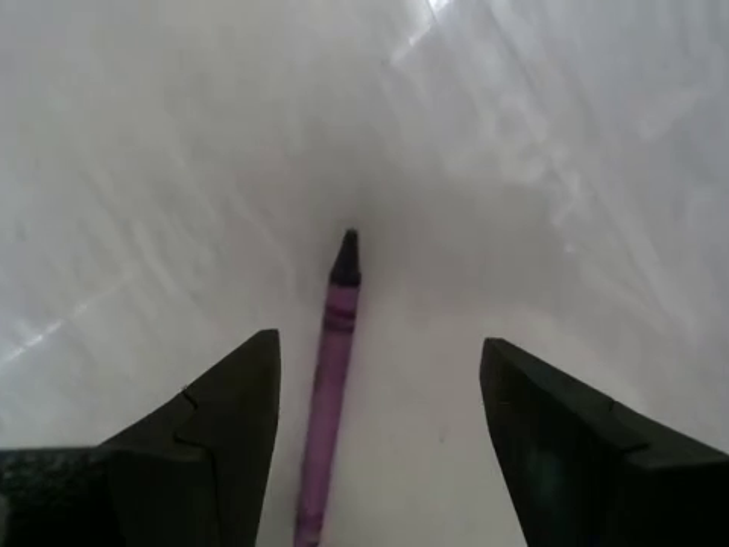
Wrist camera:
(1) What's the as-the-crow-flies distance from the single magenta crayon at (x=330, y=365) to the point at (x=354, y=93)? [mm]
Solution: 67 millimeters
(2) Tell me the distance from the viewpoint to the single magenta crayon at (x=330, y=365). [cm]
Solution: 12.7 centimeters
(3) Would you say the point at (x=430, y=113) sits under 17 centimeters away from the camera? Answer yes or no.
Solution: Yes
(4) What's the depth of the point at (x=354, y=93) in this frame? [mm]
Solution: 109 millimeters
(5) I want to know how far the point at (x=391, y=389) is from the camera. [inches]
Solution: 5.2 inches
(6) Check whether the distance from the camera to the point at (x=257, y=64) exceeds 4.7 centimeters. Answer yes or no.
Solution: Yes
